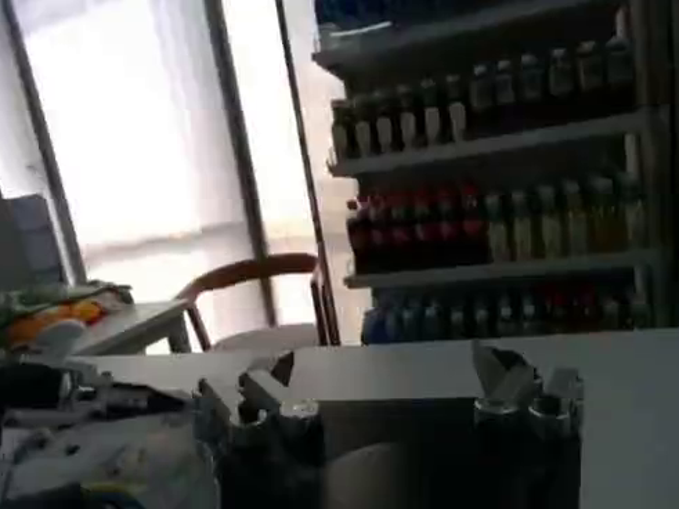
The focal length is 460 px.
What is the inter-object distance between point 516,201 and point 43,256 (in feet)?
8.62

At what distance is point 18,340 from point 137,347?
0.27m

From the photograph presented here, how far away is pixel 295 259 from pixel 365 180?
1.637 ft

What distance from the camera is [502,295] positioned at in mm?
1455

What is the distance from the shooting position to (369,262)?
145.7 cm

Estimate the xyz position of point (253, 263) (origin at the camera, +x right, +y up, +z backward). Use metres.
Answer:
(-0.364, -0.040, -2.003)

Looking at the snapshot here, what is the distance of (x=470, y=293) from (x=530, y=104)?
62.7 centimetres

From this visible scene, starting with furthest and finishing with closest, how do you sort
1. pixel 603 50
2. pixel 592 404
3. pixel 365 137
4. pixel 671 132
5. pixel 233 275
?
pixel 233 275 > pixel 365 137 > pixel 603 50 > pixel 671 132 > pixel 592 404

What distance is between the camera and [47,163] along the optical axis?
103.34 inches

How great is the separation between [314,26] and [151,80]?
120.6 cm

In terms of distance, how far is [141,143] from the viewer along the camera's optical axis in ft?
7.94

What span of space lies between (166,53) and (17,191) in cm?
128.8

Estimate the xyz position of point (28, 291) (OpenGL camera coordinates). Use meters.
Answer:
(-0.798, -0.095, -1.229)

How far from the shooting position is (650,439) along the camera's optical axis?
0.36m

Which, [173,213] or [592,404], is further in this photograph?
[173,213]

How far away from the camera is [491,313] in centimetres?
135.9

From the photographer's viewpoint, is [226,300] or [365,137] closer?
[365,137]

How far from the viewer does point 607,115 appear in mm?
1178

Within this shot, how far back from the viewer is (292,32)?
131.9cm

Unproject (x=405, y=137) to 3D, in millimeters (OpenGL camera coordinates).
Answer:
(199, 346, -1359)

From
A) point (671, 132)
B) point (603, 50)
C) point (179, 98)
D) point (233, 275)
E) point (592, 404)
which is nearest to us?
point (592, 404)

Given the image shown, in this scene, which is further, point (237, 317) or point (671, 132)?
point (237, 317)

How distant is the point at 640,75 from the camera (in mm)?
1129
